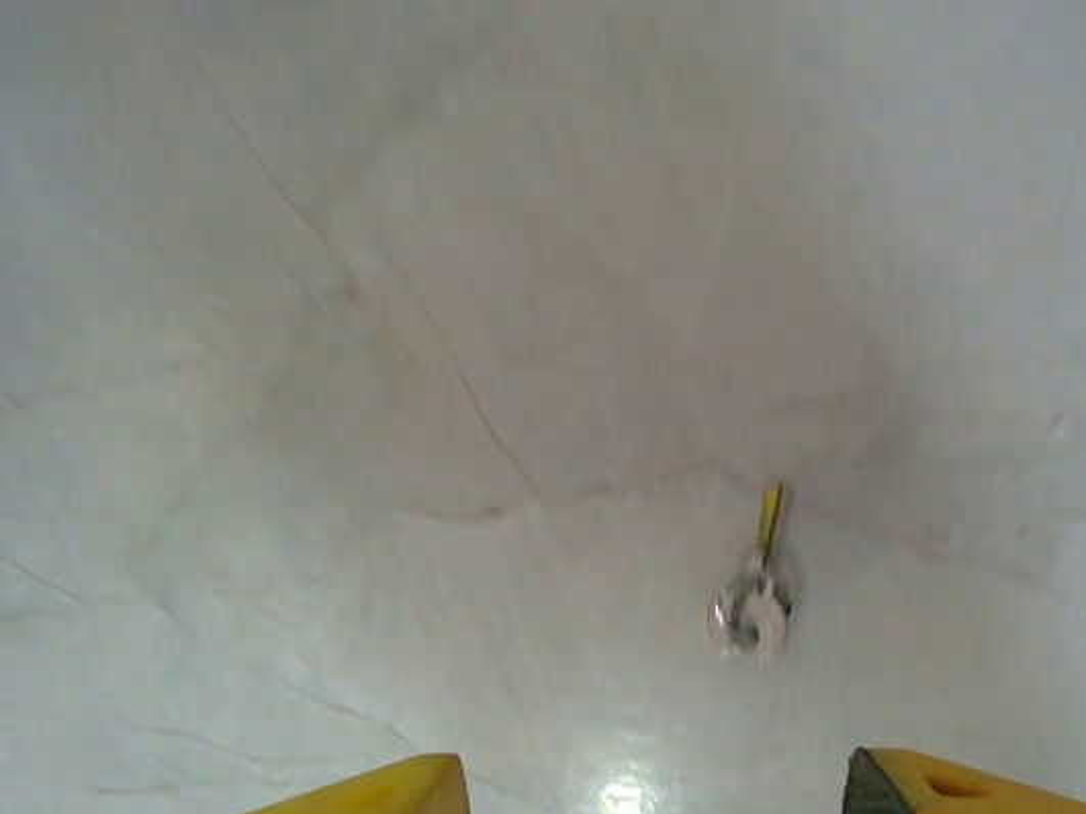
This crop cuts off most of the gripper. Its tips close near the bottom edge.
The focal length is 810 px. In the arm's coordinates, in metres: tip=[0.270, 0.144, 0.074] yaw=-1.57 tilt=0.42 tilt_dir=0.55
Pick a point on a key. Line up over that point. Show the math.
Key: at (755, 598)
Where the gripper would land: (733, 639)
Error right in the image: about 0.004 m
Error up in the image: about 0.008 m
Image right, in the arm's axes = (cos(yaw), sin(yaw)) = (cos(-1.57), sin(-1.57)) = (0.001, -1.000)
Image up, in the arm's axes = (-sin(yaw), cos(yaw)) = (1.000, 0.001)
Move = error right * image right + error up * image up = 0.004 * (0.001, -1.000) + 0.008 * (1.000, 0.001) = (0.008, -0.004) m
New position = tip + move = (0.270, 0.144) + (0.008, -0.004) = (0.278, 0.140) m
Length of the move = sqrt(0.008^2 + (-0.004)^2) = 0.009 m
Lined up to begin with (within 0.02 m)? 0.009 < 0.02, so yes
